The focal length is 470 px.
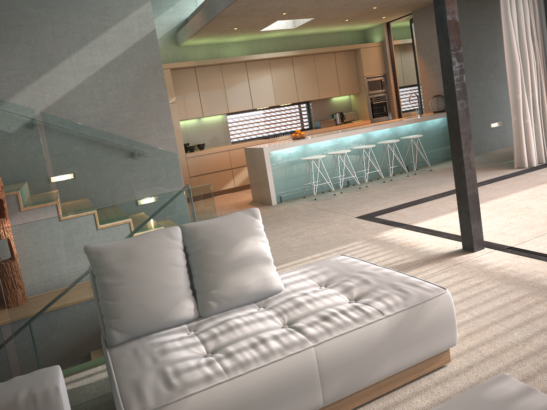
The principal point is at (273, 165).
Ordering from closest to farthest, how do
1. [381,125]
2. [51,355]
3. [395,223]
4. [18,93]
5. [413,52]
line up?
[51,355], [395,223], [18,93], [381,125], [413,52]

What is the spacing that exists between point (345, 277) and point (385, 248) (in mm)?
1762

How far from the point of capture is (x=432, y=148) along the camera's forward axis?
8.75 metres

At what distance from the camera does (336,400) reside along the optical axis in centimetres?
205

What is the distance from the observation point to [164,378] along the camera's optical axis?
1.89 metres

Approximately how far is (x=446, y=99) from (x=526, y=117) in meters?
3.86

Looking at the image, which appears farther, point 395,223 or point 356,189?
point 356,189

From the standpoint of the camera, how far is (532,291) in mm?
3015

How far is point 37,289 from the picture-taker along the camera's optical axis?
279 cm

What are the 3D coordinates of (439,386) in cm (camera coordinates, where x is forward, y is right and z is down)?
(221, 78, 104)

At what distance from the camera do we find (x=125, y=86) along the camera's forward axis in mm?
6269

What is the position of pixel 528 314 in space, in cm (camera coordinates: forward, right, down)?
(274, 148, 87)

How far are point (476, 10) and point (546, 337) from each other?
7.81m

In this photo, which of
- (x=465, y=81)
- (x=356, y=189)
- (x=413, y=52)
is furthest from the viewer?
(x=413, y=52)

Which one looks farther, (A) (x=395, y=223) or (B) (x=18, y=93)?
(B) (x=18, y=93)

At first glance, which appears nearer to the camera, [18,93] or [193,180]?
[18,93]

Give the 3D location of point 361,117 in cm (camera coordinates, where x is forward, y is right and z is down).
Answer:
(1068, 199, -109)

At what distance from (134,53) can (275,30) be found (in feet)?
11.7

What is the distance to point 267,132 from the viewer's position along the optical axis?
1022cm

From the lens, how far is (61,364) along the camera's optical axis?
286 cm

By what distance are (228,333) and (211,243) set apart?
0.51 meters

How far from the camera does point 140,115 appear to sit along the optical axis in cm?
636

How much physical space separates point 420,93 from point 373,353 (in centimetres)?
917
